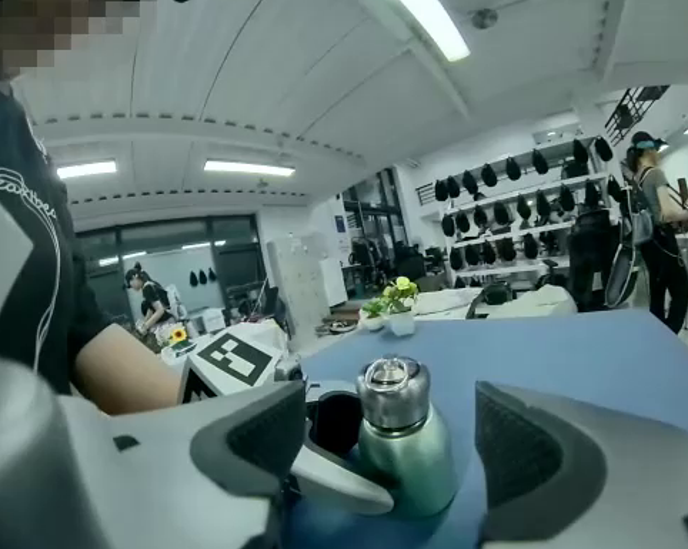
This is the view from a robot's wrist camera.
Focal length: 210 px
**Question:** From this vantage point, how far off is the point at <249, 193>? Give it in metres. Answer in a sentence.
**Answer:** It's roughly 4.08 metres from the lens.

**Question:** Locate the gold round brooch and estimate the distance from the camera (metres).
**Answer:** The camera can't see the gold round brooch from here.

**Question:** At which pixel can you see the bottle, and how far away, in metres?
**Answer:** <411, 458>, 0.11 metres

**Question:** depth of the point at <397, 388>
Give it in metres. Answer in a sentence.
**Answer:** The camera is 0.12 metres from the point at <397, 388>.

